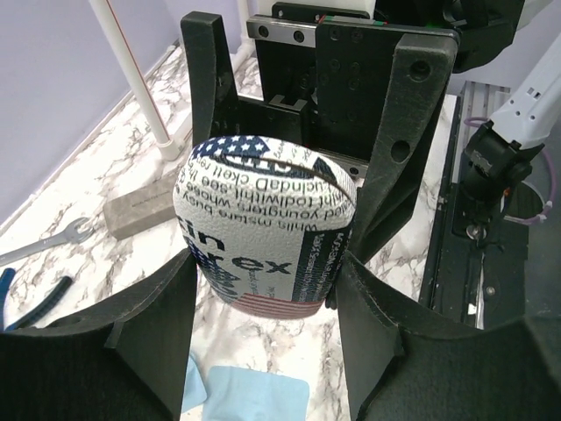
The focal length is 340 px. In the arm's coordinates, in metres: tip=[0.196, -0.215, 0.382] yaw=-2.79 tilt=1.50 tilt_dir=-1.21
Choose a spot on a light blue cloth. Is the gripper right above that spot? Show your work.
Light blue cloth: at (242, 394)
Where the gripper would land: (267, 258)
Error right in the picture ≈ -0.072 m
Error up in the picture ≈ -0.001 m
Picture right, in the arm's axes = (cos(yaw), sin(yaw)) = (cos(-2.79), sin(-2.79)) = (-0.939, -0.344)
Picture up, in the arm's axes = (-sin(yaw), cos(yaw)) = (0.344, -0.939)
Move = error right × picture right + error up × picture up = -0.072 × (-0.939, -0.344) + (-0.001) × (0.344, -0.939) = (0.067, 0.026) m
Target = tip + move = (0.196, -0.215) + (0.067, 0.026) = (0.263, -0.189) m
Distance to move = √(0.067² + 0.026²) = 0.072 m
Lined up (within 0.02 m)? 0.072 ≥ 0.02, so no
